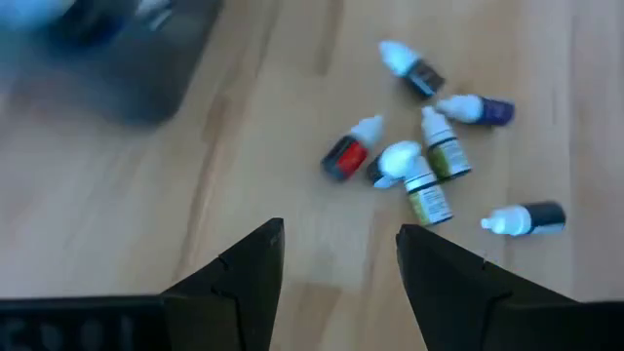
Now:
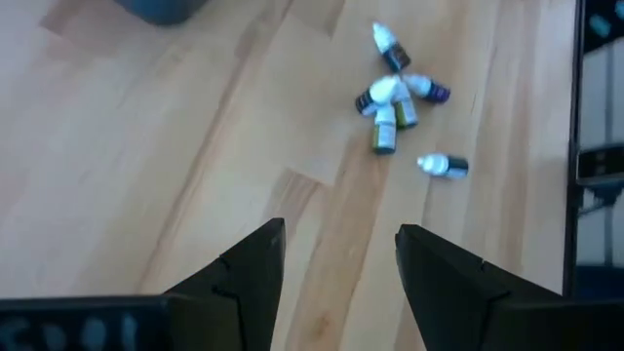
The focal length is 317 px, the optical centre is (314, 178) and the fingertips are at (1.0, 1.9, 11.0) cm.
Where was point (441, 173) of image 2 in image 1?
[522, 232]
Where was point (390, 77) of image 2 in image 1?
[417, 113]
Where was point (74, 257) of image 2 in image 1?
out of view
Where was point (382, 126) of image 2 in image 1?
[421, 191]
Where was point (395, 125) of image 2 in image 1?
[436, 181]
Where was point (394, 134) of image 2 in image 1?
[441, 196]
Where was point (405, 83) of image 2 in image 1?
[441, 113]
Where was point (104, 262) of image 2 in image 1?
out of view
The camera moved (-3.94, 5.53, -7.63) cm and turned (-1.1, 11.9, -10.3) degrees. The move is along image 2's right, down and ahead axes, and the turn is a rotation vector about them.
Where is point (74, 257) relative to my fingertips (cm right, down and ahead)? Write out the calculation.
In image 1: out of view, so can't triangulate
Depth ≈ 17.9 cm
Right of the camera ≈ -13.8 cm
Down from the camera ≈ 4.6 cm
Offset = (right, down, depth) - fingertips = (-13.8, 4.6, 17.9) - (1.0, 1.9, 11.0) = (-14.8, 2.7, 6.9) cm
Would the fingertips close on that exact spot? no
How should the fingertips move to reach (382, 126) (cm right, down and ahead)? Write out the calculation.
In image 1: (421, 191)
Lens distortion: small
Without the rotation = (421, 191) rotated by (1.1, -11.9, 10.3) degrees = (349, 197)
Disparity in y = 197 - 126 = 71 px
Pixels from centre = 197 - 178 = 19 px
Depth = (focal length · move down - pixels from centre · move ahead) / disparity = (317 · 5.53 - 19 · (-7.63)) / 71 = (1753.01 - (-144.97)) / 71 = 1897.98 / 71 = 26.7 cm
Right of the camera = (x - centre x) · depth / focal length = (382 - 314) · 26.7 / 317 = 5.7 cm
Down from the camera = (y - centre y) · depth / focal length = (126 - 178) · 26.7 / 317 = -4.4 cm
Offset = (right, down, depth) - fingertips = (5.7, -4.4, 26.7) - (1.0, 1.9, 11.0) = (4.7, -6.3, 15.7) cm
Would the fingertips close on that exact spot? no
